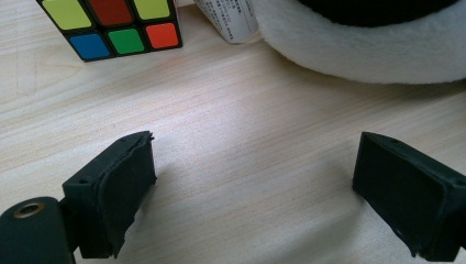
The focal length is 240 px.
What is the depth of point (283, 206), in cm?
9.6
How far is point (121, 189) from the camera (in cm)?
6.8
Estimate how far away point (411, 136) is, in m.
0.110
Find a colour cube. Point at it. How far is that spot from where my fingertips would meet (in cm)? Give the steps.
Where the fingertips would meet: pixel (253, 148), depth ≈ 11.4 cm
Colour cube: pixel (110, 29), depth ≈ 11.6 cm
Forward = object depth - fingertip depth = 11.6 - 11.4 = 0.2 cm
Right of the fingertips ≈ -7.0 cm
Down from the fingertips ≈ -5.8 cm
Total distance = √(forward² + right² + down²) = √(0.2² + (-7.0)² + (-5.8)²) = 9.1 cm
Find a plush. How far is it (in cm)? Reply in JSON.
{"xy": [380, 41], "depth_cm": 7.4}
